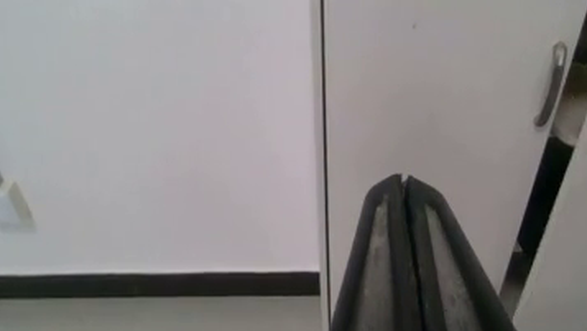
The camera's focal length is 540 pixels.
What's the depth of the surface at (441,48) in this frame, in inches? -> 22.2 in
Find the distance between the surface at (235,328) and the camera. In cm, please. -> 120.9 cm
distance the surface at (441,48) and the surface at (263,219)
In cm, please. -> 65.9 cm
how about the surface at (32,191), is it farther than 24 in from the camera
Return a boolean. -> True
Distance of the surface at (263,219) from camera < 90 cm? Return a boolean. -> False
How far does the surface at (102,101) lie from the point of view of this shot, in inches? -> 39.1 in
